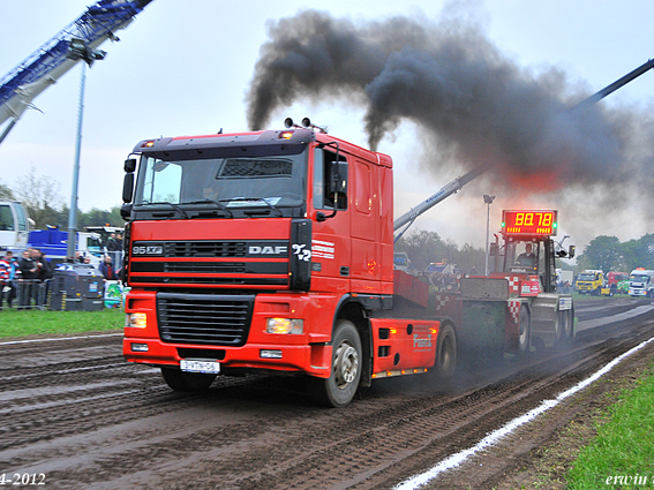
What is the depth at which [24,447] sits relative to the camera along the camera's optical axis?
5286mm

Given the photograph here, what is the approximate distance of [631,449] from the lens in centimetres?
594

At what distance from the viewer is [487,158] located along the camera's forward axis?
64.8ft

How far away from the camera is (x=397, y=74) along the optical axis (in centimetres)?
1501

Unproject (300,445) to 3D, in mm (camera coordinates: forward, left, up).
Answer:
(5802, 241, -1829)

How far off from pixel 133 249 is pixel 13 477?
3341 mm

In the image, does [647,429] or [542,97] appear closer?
[647,429]

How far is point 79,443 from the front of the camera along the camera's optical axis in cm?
550

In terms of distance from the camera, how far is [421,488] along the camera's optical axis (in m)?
4.70

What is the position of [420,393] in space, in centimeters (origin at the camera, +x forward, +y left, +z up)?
(910, -134, -213)

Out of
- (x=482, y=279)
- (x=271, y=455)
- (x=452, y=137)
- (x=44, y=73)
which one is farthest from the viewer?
(x=44, y=73)

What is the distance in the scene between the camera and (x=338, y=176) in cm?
711

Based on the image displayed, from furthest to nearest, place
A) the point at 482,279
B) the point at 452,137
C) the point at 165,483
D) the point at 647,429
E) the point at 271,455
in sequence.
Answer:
the point at 452,137 → the point at 482,279 → the point at 647,429 → the point at 271,455 → the point at 165,483

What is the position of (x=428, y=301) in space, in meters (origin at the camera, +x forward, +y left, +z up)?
(10.54, -1.68, -0.94)

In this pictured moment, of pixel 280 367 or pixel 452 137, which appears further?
pixel 452 137

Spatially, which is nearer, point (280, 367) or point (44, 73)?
point (280, 367)

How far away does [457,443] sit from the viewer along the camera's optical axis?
20.1 feet

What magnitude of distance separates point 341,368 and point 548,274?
37.3 ft

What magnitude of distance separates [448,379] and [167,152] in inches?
233

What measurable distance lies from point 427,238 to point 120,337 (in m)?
37.9

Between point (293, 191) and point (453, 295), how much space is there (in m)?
6.52

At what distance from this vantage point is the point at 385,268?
870cm

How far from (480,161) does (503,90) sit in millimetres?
2522
